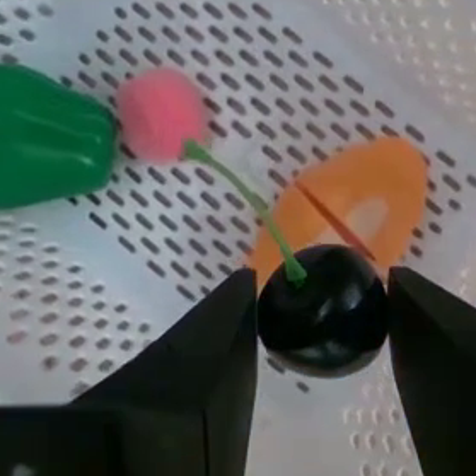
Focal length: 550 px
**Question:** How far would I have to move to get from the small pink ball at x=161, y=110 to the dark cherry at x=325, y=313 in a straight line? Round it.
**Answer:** approx. 11 centimetres

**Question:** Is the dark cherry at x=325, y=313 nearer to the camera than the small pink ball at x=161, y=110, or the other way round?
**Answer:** the dark cherry

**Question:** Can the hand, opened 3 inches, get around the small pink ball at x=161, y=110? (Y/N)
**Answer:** Y

